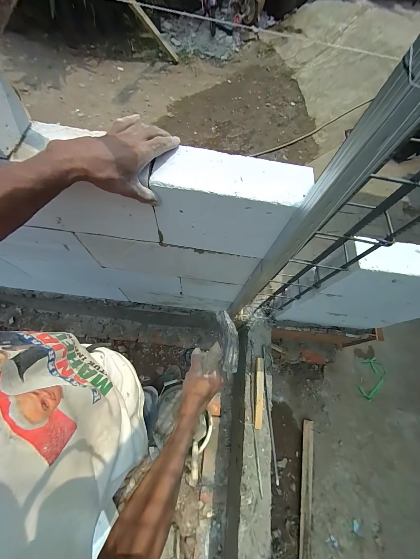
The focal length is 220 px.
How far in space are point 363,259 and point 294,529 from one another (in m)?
1.539

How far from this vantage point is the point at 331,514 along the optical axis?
1.227 meters

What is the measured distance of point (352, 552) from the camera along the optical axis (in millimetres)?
1198

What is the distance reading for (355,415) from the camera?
1.431m

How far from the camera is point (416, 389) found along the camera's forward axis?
5.098ft

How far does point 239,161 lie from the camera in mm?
399

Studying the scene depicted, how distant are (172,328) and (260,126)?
2.234 metres

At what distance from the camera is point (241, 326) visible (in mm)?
1155

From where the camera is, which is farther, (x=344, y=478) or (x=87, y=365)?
(x=344, y=478)

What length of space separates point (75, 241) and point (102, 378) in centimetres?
36.6

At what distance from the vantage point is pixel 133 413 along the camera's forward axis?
0.448 metres

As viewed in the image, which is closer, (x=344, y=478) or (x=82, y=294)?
(x=82, y=294)

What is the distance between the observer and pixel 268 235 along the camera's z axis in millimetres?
471

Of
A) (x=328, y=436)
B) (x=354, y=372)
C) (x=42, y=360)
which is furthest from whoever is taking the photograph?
(x=354, y=372)

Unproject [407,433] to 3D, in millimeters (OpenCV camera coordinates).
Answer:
(1192, 928, 1341)

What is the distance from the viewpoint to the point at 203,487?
1136 millimetres

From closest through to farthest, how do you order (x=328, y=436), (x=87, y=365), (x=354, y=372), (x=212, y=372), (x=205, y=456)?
(x=87, y=365)
(x=212, y=372)
(x=205, y=456)
(x=328, y=436)
(x=354, y=372)

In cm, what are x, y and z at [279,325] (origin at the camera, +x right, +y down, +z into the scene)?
(35.8, 23.9, 114.2)

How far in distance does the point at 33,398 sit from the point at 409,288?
2.873ft

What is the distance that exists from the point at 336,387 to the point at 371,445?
1.128ft

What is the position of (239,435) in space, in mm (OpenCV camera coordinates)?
(158, 839, 1197)

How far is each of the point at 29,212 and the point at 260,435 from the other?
1.149 meters
